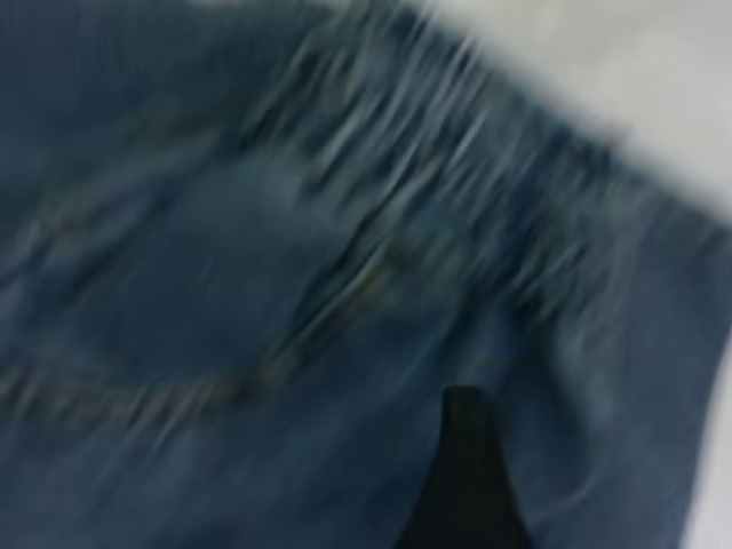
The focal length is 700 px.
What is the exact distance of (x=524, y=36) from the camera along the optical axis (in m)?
0.320

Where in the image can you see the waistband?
(456, 149)

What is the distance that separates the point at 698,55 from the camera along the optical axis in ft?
1.126

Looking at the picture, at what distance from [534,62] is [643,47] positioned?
0.194 feet

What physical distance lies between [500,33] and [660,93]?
0.276 feet

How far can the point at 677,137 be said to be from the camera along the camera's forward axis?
0.334 meters

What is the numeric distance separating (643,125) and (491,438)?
266mm

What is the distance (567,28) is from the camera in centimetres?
32.7

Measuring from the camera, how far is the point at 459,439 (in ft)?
0.348

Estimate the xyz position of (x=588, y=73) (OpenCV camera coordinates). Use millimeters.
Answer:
(99, -97, 327)

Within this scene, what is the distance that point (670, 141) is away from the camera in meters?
0.332

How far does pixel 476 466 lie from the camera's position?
9.7 cm

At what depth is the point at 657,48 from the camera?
338mm

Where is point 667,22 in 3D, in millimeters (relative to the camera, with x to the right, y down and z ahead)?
(142, -126, 341)

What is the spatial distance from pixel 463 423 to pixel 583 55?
26.5cm
